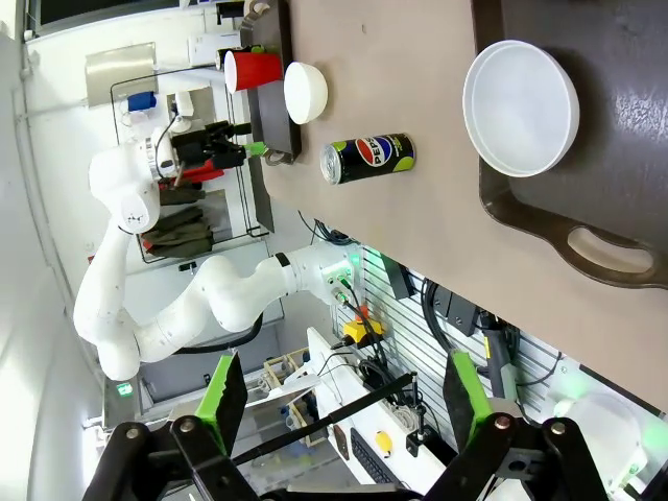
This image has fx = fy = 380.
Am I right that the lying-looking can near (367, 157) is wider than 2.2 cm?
Yes
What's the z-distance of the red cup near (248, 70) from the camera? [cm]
It's roughly 71.7 cm from the lens.
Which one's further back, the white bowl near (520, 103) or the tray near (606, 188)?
My answer is the white bowl.
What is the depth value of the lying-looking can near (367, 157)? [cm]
The depth is 44.7 cm.
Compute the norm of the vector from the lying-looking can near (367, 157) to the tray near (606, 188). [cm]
Best guess: 27.5 cm.
